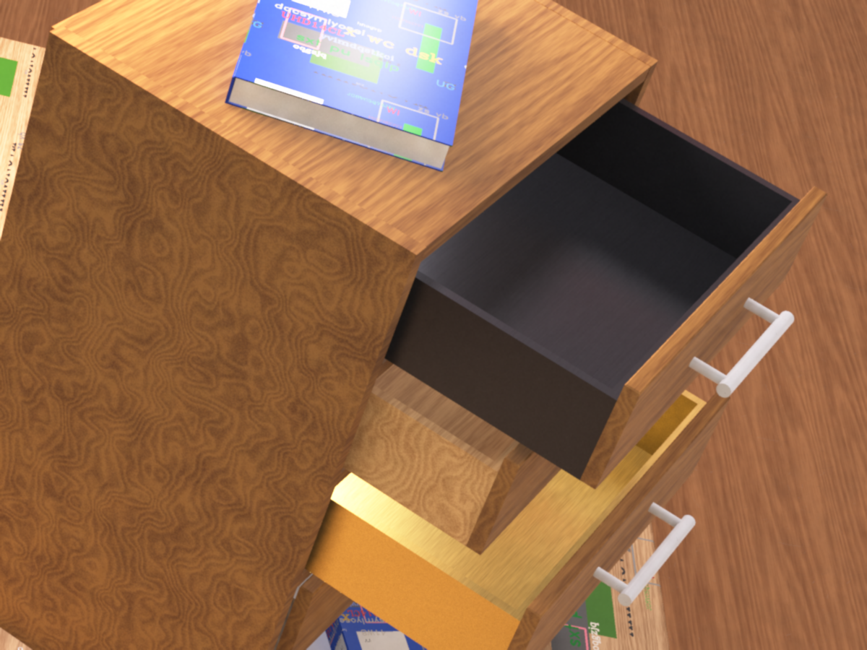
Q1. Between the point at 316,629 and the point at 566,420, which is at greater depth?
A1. the point at 316,629

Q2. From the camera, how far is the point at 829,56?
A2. about 16.5 feet

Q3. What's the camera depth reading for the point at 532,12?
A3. about 5.8 feet

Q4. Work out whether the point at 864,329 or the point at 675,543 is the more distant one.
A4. the point at 864,329

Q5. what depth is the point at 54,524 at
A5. about 5.7 feet

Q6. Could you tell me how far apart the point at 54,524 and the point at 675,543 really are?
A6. about 1.6 feet

